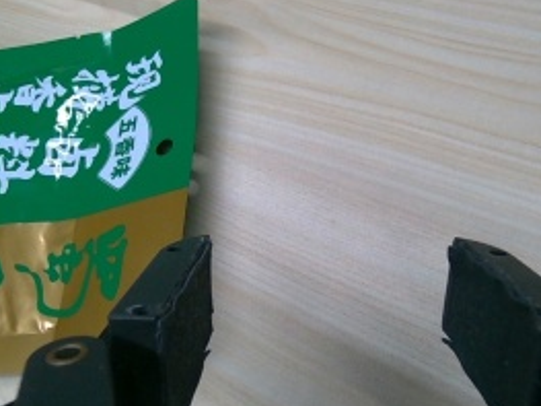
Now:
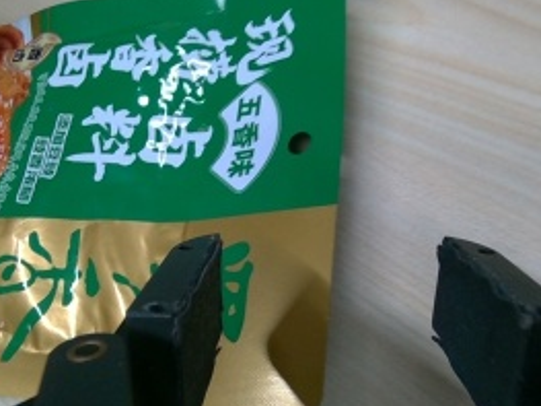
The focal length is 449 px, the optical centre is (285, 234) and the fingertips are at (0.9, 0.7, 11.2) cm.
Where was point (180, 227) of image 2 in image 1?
[73, 223]
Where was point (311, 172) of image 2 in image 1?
[171, 167]
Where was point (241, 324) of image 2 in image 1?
[117, 287]
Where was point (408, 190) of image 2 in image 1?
[253, 176]
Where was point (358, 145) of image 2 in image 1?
[215, 146]
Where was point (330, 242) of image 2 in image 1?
[181, 215]
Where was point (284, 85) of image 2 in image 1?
[155, 106]
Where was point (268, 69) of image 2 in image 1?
[142, 96]
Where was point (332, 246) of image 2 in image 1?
[183, 218]
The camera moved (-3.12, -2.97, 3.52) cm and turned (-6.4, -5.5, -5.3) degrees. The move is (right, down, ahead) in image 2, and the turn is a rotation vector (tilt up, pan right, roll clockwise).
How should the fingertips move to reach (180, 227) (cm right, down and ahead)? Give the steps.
Match in image 1: (73, 223)
Lens distortion: small
With the camera's turn undone = (73, 223) rotated by (6.4, 5.5, 5.3) degrees = (126, 157)
Shift in y = 157 - 227 = -70 px
Pixels from centre = 157 - 234 = -77 px
Depth = (focal length × move down - pixels from centre × move ahead) / shift = (449 × (-2.97) - (-77) × 3.52) / (-70) = (-1333.53 - (-271.04)) / (-70) = -1062.49 / (-70) = 15.2 cm
Right of the camera = (x - centre x) × depth / focal length = (180 - 285) × 15.2 / 449 = -3.6 cm
Down from the camera = (y - centre y) × depth / focal length = (227 - 234) × 15.2 / 449 = -0.2 cm
From the fingertips = (right, down, depth) - fingertips = (-3.6, -0.2, 15.2) - (0.9, 0.7, 11.2) = (-4.5, -0.9, 4.0) cm
If I closed now, would that point be between the fingertips? no
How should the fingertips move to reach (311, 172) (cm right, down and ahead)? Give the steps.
Match in image 1: (171, 167)
Lens distortion: small
With the camera's turn undone = (171, 167) rotated by (6.4, 5.5, 5.3) degrees = (223, 108)
Shift in x = 223 - 311 = -88 px
Pixels from centre = 223 - 285 = -62 px
Depth = (focal length × move right - pixels from centre × move ahead) / shift = (449 × (-3.12) - (-62) × 3.52) / (-88) = (-1400.88 - (-218.24)) / (-88) = -1182.64 / (-88) = 13.4 cm
Right of the camera = (x - centre x) × depth / focal length = (311 - 285) × 13.4 / 449 = 0.8 cm
Down from the camera = (y - centre y) × depth / focal length = (172 - 234) × 13.4 / 449 = -1.9 cm
From the fingertips = (right, down, depth) - fingertips = (0.8, -1.9, 13.4) - (0.9, 0.7, 11.2) = (-0.1, -2.6, 2.2) cm
If I closed now, would that point be between the fingertips? no
